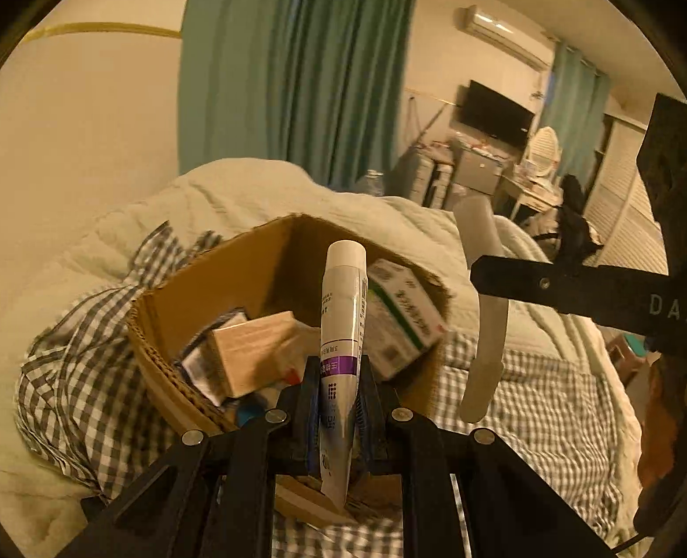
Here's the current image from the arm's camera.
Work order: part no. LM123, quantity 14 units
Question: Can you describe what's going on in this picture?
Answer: A black gripper holds a white tube with a purple band above an open cardboard box of small packages on a bed, with curtains and furniture in the room behind.

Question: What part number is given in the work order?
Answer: The part number is LM123.

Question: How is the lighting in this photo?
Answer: The lighting is dim and has a warm, yellowish tint.

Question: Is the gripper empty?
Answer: No, it's holding a tube.

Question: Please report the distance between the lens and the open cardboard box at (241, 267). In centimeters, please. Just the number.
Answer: 28.5

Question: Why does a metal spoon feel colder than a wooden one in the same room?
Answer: Metal conducts heat away from your hand faster than wood does.

